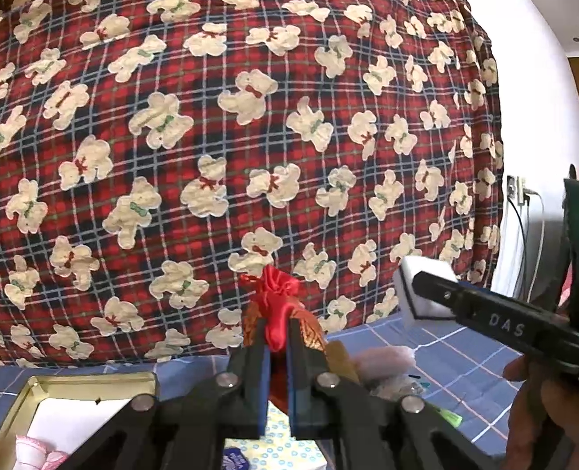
From the lens, the blue checked bedsheet at (442, 354) is about 13.6 in away.
Between pixel (366, 326) and the red satin drawstring pouch at (279, 305), the object deeper in the scene is pixel (366, 326).
Looking through the camera, the tissue pack at (268, 456) is about 6.1 in away.
